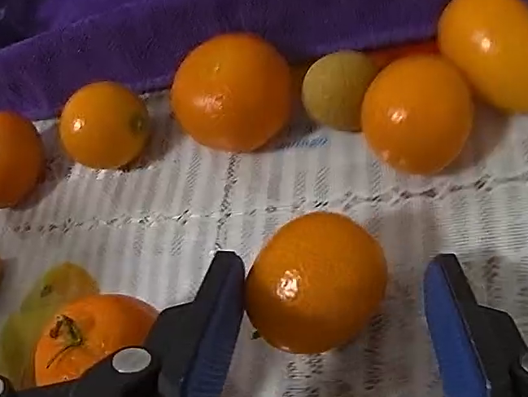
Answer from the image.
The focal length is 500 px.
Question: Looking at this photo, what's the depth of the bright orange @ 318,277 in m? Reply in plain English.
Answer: 0.103 meters or so.

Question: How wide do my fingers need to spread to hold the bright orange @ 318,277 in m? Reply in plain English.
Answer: It measures about 0.029 meters.

